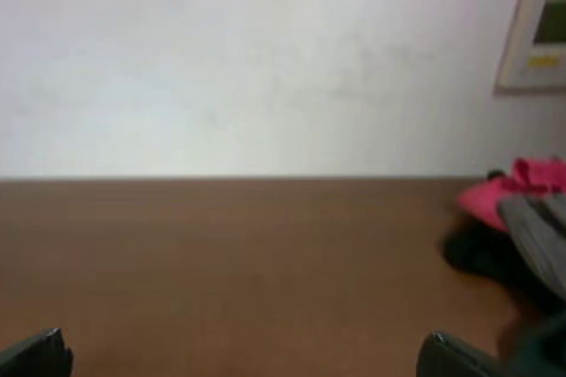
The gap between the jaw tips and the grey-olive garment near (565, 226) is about 0.38 metres.
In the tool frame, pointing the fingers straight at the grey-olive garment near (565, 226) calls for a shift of 0.29 metres right and 0.08 metres down.
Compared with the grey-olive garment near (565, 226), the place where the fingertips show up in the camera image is lower.
